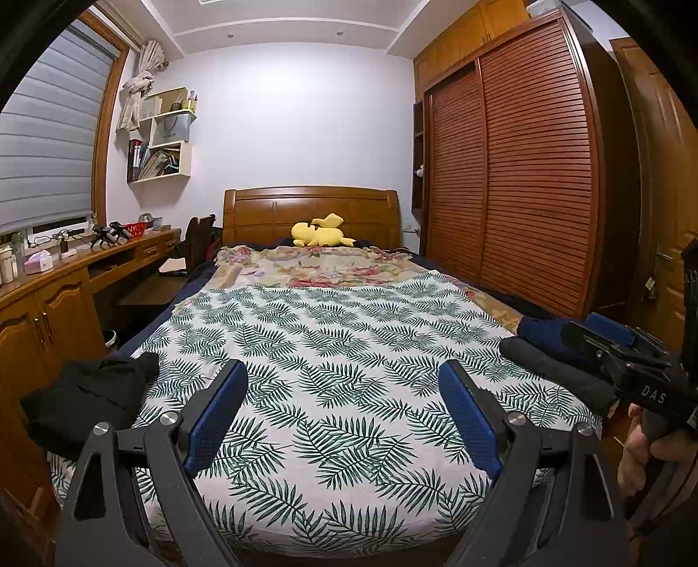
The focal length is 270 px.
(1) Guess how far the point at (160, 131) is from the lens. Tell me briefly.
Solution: About 140 cm from the camera.
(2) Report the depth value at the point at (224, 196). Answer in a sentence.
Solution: It's roughly 178 cm from the lens.
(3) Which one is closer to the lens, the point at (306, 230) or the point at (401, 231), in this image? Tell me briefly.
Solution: The point at (306, 230).
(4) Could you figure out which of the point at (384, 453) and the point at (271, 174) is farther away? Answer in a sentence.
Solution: The point at (271, 174), it's more distant.
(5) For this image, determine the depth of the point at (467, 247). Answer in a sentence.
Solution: That's 134 cm.
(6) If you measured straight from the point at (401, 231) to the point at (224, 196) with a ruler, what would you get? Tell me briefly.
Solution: Around 142 cm.
